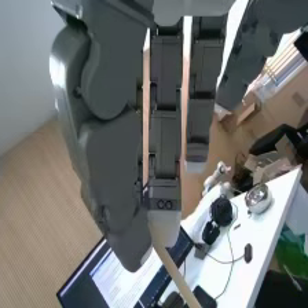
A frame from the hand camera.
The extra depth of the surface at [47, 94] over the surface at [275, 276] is 1.30 m.
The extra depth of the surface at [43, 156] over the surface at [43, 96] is 0.34 m.
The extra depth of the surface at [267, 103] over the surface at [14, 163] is 0.48 m.
